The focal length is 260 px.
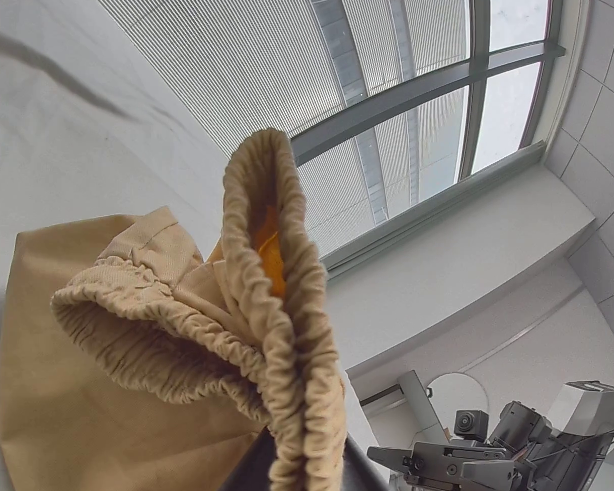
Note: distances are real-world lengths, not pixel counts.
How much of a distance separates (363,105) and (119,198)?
140.5 centimetres

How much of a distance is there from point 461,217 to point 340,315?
135.5 cm

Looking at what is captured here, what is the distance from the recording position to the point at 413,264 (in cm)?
205.1

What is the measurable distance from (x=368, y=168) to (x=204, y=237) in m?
1.444

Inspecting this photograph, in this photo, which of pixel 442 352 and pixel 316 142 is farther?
pixel 442 352

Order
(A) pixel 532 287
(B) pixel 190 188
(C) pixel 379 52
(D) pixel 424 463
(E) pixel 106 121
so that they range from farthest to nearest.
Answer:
1. (A) pixel 532 287
2. (C) pixel 379 52
3. (B) pixel 190 188
4. (E) pixel 106 121
5. (D) pixel 424 463

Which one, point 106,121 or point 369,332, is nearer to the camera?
point 106,121

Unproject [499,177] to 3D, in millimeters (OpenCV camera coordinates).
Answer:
(1764, -680, 2099)

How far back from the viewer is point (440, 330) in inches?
83.53

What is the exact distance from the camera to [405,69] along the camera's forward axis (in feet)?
4.338

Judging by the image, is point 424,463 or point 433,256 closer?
point 424,463

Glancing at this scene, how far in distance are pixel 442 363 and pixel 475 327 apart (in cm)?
50.7

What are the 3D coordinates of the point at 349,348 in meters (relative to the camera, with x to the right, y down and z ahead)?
(0.335, 0.791, 1.903)

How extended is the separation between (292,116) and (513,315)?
2740 mm

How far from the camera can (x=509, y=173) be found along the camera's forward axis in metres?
2.112

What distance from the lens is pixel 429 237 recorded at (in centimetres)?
210.9

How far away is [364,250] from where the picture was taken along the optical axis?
6.854 ft

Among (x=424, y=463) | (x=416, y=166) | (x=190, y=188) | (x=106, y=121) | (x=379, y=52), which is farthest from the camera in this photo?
(x=416, y=166)

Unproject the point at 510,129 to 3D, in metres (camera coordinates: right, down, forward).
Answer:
(1.824, -1.118, 1.953)

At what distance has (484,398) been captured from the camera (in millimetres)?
1951

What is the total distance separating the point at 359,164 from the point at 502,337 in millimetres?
2221

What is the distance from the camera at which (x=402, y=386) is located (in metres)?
2.032

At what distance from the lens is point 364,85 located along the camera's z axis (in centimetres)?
131.5
